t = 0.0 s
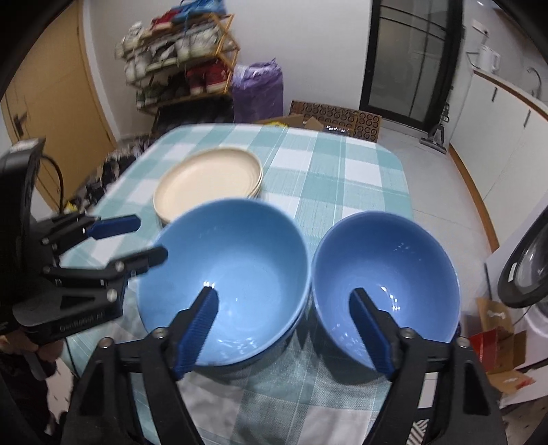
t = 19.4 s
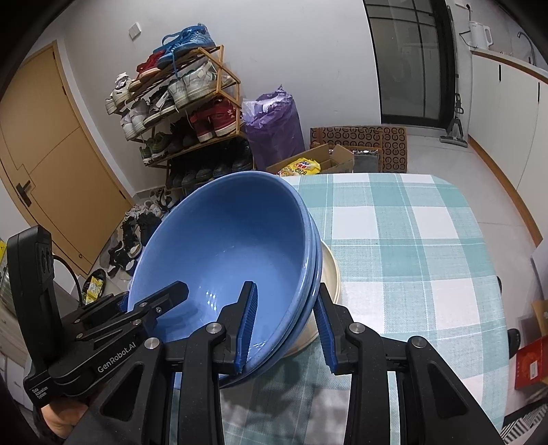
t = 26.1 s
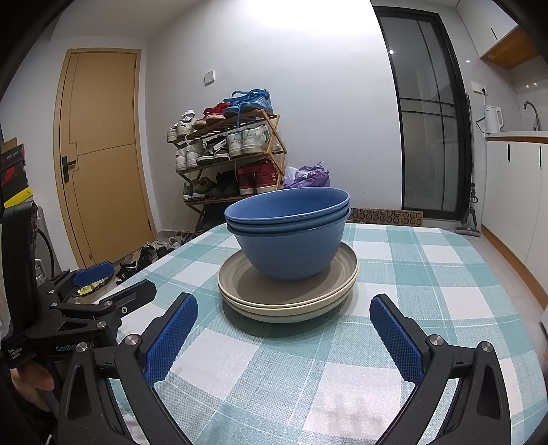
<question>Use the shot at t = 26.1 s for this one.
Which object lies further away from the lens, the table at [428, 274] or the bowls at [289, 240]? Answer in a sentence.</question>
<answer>The table is farther.</answer>
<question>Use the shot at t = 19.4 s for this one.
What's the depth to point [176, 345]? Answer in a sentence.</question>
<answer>Point [176, 345] sits about 7.0 cm away.</answer>
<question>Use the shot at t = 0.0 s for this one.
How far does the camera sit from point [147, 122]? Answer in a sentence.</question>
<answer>Its depth is about 131.8 cm.</answer>
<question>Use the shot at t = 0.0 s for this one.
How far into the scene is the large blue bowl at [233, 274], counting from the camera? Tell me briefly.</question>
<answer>25.0 cm or so.</answer>
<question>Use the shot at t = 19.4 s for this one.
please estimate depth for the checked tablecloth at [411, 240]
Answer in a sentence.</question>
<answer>It's about 29.1 cm away.</answer>
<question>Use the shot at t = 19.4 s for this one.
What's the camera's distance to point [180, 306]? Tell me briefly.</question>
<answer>17.5 cm, roughly.</answer>
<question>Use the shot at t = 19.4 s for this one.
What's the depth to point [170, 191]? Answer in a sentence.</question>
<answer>It's 118.4 cm away.</answer>
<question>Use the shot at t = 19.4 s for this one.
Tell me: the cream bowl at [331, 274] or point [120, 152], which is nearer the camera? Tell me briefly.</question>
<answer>The cream bowl at [331, 274], I think.</answer>
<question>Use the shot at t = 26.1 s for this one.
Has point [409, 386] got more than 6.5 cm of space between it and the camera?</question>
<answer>yes</answer>
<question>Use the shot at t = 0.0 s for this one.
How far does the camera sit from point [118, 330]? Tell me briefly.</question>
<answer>Depth: 21.5 cm.</answer>
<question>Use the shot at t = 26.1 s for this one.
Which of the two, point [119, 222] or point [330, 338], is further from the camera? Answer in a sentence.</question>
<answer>I think point [119, 222].</answer>
